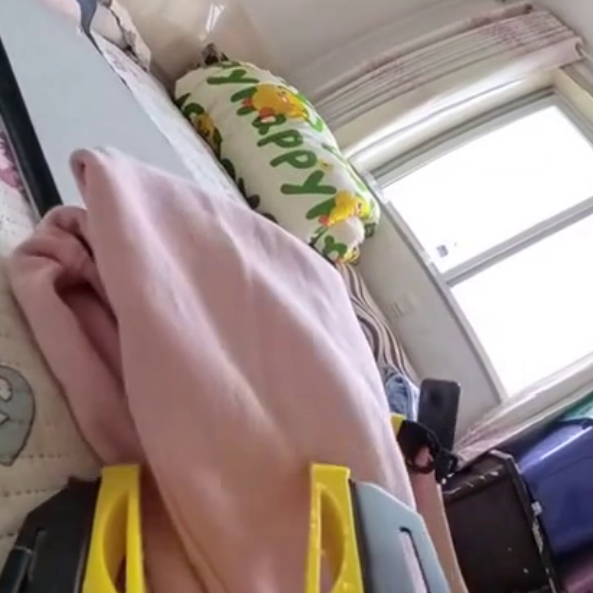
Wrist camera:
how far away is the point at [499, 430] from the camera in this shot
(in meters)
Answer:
1.573 m
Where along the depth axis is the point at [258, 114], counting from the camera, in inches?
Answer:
69.1 in
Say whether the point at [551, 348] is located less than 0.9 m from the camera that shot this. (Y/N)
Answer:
N
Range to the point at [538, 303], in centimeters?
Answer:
208.6 cm
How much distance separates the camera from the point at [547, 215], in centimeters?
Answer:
221.9 cm
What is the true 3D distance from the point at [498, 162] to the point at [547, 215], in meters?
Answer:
0.431 m
